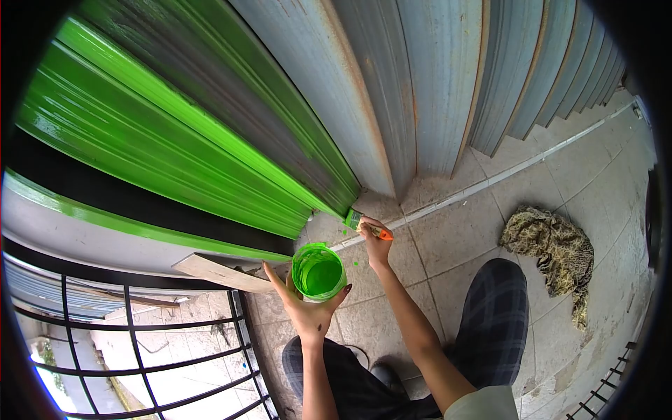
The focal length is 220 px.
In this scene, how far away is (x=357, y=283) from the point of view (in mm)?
613

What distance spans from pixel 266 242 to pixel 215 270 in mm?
193

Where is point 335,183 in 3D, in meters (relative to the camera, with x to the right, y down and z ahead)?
(0.004, -0.073, 0.467)

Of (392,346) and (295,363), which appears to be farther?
(392,346)

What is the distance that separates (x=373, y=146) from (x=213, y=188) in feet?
0.922

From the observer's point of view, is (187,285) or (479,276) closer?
(479,276)

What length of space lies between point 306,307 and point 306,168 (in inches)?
8.91

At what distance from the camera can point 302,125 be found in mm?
306

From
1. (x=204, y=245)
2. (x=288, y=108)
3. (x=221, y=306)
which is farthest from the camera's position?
(x=221, y=306)

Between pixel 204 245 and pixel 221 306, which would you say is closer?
pixel 204 245

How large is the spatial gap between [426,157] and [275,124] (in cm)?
38.4

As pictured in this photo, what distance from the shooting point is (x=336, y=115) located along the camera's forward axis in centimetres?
29.9

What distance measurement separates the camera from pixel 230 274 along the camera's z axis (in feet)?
1.695

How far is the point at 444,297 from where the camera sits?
20.47 inches

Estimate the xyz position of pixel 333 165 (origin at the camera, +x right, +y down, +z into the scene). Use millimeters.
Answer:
(-1, -108, 435)

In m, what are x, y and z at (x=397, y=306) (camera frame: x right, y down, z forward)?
(0.131, 0.181, 0.403)

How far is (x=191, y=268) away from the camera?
442mm

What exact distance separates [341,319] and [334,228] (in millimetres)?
279

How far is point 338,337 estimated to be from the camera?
0.589m

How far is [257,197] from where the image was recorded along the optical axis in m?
0.434

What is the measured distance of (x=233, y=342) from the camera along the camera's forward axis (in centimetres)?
68.8

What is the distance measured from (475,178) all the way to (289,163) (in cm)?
53.0

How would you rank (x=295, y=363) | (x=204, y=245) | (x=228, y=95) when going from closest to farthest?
(x=228, y=95), (x=295, y=363), (x=204, y=245)
